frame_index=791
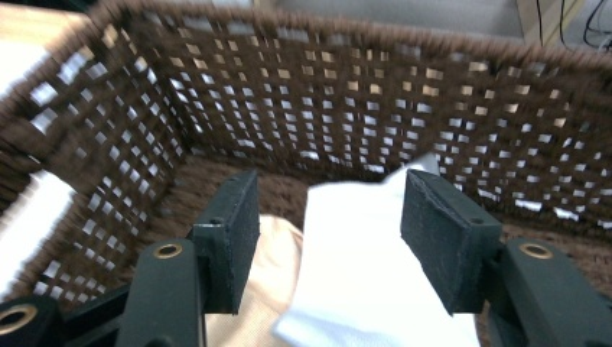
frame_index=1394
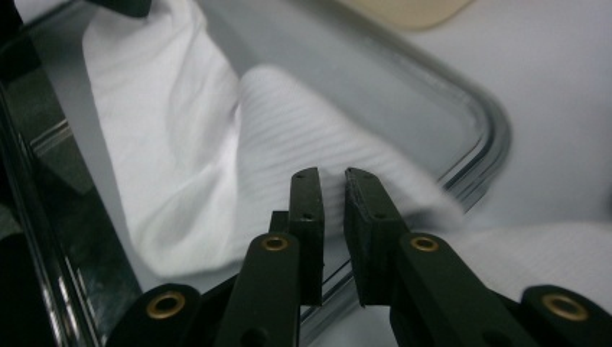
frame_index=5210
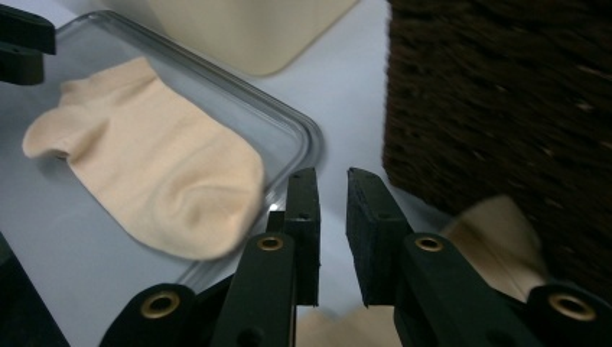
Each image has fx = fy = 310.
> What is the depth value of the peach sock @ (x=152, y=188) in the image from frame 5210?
about 173 mm
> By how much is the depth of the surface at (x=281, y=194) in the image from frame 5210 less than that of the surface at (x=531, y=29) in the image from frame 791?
1067 mm
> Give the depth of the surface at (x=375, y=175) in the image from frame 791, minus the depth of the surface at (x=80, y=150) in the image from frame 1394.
56 mm
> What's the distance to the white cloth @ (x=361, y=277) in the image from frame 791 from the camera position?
about 166 mm
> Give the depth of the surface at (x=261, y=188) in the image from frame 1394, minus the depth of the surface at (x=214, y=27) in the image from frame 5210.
-80 mm
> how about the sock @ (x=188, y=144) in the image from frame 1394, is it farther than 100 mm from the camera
yes
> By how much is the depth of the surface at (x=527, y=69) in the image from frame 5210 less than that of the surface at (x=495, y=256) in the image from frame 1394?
33 mm
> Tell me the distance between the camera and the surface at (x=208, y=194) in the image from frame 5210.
about 156 mm
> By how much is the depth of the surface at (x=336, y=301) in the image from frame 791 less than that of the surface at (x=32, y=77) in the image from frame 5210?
34 mm
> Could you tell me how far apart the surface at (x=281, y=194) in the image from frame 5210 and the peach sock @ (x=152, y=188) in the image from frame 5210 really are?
about 72 mm
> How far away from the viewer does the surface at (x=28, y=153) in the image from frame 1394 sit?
about 178 mm
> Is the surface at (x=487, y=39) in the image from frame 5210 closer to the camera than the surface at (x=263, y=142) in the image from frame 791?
yes
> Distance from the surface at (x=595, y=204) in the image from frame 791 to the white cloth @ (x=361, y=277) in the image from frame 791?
about 152 mm
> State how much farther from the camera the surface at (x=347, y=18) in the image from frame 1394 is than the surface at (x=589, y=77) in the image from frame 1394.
about 42 mm
